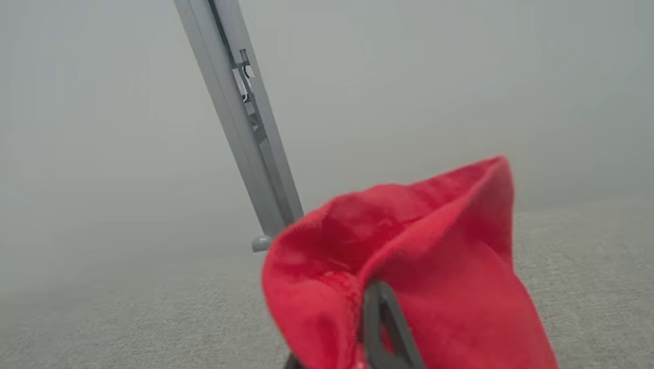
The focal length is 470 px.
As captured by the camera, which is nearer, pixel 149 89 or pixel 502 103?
pixel 502 103

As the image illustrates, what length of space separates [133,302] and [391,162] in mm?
394

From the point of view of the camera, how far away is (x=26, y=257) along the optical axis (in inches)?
32.74

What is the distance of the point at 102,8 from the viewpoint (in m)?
0.629

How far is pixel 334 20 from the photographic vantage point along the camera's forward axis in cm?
59.8

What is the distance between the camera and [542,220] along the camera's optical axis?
14.00 inches

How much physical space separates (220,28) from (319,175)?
227 millimetres

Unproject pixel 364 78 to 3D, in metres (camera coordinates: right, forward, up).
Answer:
(0.047, 0.620, 0.132)

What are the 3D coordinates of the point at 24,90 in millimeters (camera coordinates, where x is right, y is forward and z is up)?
(-427, 694, 131)

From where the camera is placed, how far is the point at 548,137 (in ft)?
1.984

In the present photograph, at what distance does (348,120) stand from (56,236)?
0.541 meters

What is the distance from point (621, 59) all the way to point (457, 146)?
0.211 metres

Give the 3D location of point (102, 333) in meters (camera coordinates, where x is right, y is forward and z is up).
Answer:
(-0.170, 0.344, -0.112)

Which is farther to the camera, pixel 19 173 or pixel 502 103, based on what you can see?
pixel 19 173

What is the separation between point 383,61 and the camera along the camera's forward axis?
607 mm

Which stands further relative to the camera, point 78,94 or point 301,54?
point 78,94

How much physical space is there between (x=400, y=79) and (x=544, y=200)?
25.9 cm

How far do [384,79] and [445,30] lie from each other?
0.301 feet

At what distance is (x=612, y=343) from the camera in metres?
0.219

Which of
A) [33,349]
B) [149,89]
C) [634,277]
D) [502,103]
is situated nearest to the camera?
[634,277]

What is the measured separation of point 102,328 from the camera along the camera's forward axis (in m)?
0.353

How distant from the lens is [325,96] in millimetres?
639

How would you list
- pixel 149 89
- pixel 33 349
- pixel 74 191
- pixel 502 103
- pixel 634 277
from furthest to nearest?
pixel 74 191
pixel 149 89
pixel 502 103
pixel 33 349
pixel 634 277
